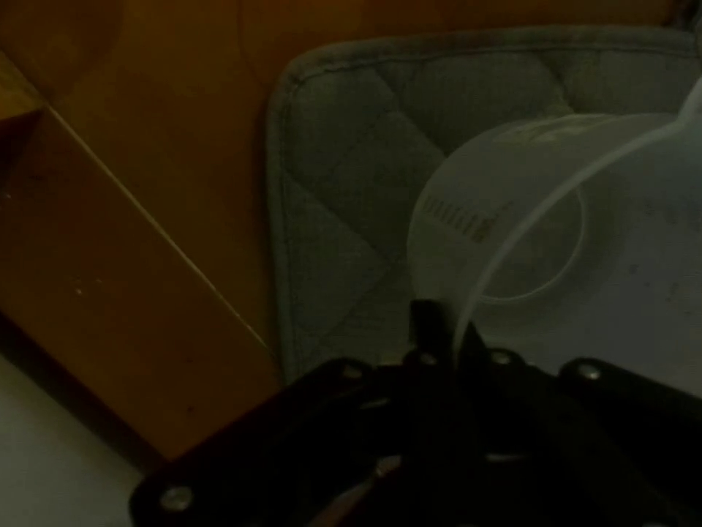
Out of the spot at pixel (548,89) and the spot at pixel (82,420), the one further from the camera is the spot at pixel (82,420).
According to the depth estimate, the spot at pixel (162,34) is 0.22 m from the camera.
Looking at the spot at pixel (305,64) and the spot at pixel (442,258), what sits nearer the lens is the spot at pixel (442,258).
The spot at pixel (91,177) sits 0.23 m from the camera.
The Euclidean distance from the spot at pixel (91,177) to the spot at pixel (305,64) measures 0.11 m.
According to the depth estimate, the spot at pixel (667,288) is 0.22 m from the camera.
